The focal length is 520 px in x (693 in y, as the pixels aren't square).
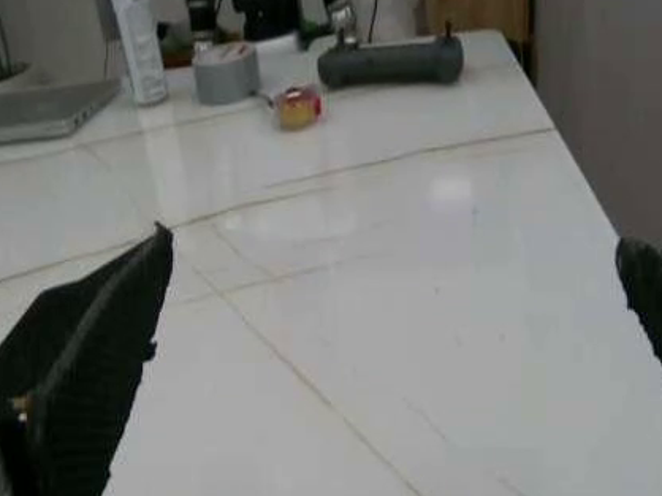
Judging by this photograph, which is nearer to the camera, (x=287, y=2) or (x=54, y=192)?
(x=54, y=192)

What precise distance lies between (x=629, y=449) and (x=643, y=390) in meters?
0.040

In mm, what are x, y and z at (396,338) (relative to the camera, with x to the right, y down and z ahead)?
(48, 48, 369)

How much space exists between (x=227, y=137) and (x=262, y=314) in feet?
1.105

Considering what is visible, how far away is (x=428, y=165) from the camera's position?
0.555 meters

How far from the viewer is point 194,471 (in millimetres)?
313

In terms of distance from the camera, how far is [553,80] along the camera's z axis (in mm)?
1192

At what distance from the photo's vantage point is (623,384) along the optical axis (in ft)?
1.021

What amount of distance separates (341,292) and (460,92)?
377 millimetres

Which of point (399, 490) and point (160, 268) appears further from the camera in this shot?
point (399, 490)

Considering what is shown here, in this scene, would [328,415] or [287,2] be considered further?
[287,2]

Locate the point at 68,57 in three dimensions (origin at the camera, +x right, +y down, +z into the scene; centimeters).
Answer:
(-137.3, -74.8, 267.9)

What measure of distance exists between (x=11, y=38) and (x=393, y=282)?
298.1cm

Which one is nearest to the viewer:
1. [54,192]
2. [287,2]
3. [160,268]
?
[160,268]

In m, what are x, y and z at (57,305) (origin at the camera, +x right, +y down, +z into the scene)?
(-0.047, 0.007, 0.089)

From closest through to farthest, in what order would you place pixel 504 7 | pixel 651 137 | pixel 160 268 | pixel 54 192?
pixel 160 268 < pixel 54 192 < pixel 651 137 < pixel 504 7

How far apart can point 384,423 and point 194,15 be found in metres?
0.959

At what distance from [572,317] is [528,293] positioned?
0.113 feet

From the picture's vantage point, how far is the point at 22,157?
2.455 feet

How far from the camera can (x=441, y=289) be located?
1.324ft

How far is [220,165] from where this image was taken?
632mm

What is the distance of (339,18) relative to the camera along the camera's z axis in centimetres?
106.3

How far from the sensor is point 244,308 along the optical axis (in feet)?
1.382
